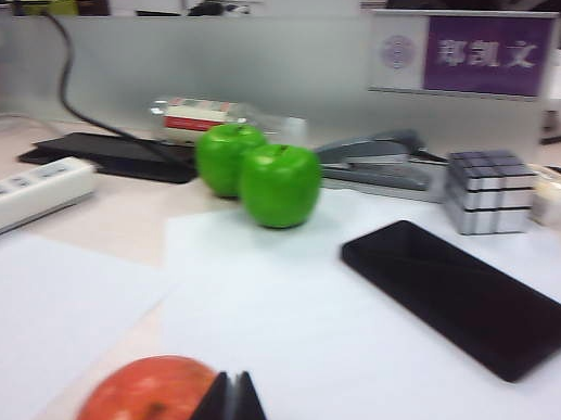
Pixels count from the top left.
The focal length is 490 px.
> Next: overall length of the black phone. (Unit: centimetres)
16.7
> please estimate depth for the mirrored cube
(Unit: centimetres)
42.5
> Estimate the camera's range to the black phone. (Unit: centimetres)
35.2
